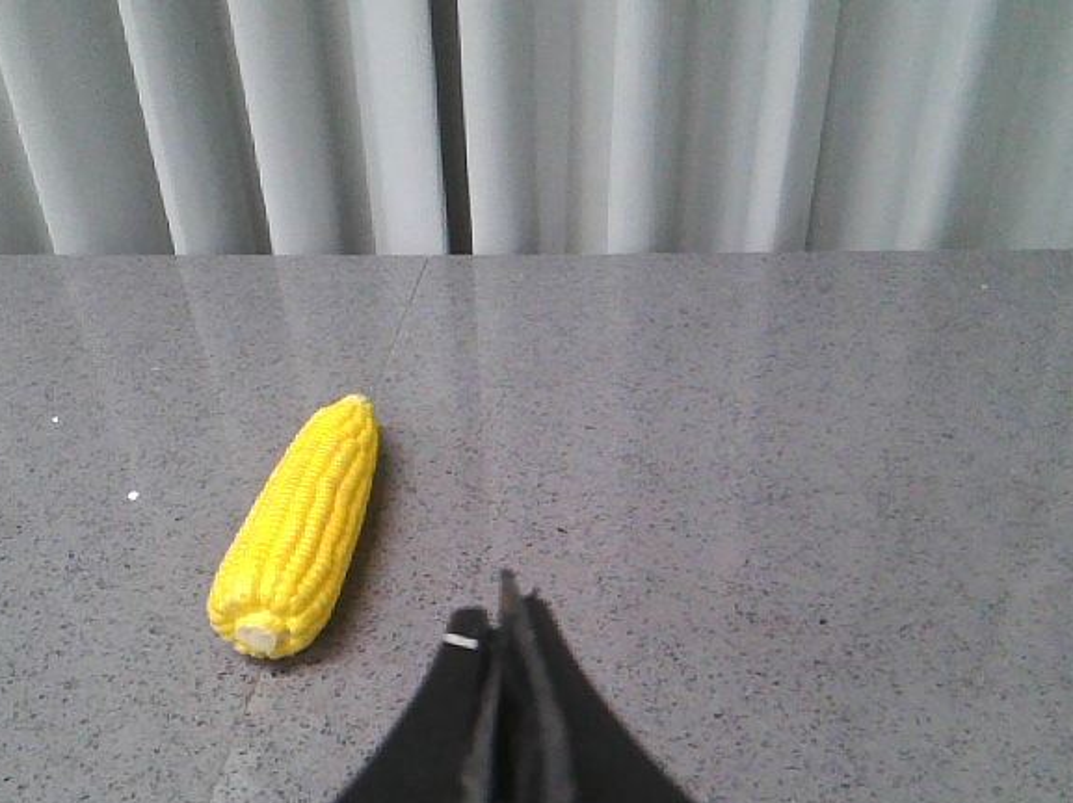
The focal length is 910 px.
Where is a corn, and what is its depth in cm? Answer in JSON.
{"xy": [279, 577], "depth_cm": 37.0}
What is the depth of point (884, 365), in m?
0.576
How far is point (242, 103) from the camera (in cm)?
75.0
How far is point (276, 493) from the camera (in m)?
0.414
